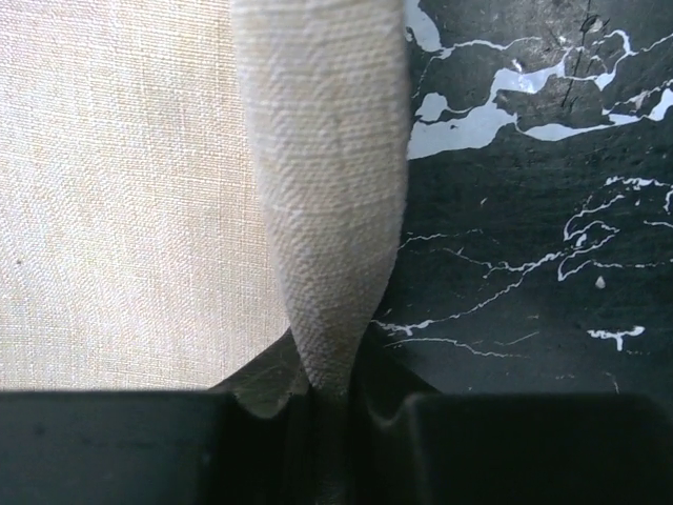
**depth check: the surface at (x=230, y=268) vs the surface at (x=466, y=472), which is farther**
The surface at (x=230, y=268)

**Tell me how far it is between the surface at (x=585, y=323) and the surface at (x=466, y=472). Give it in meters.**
About 0.133m

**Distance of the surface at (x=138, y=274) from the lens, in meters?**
About 0.143m

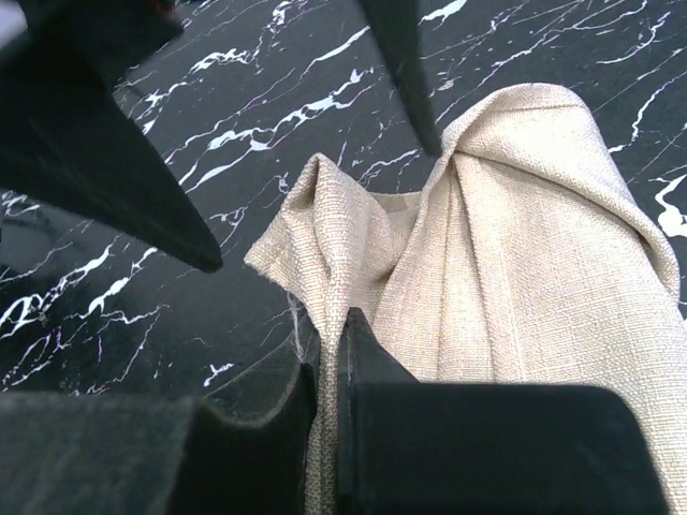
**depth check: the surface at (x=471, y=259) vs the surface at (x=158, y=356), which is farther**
The surface at (x=158, y=356)

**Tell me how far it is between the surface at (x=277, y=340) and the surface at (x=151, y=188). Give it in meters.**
About 0.082m

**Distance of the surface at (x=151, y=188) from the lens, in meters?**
About 0.165m

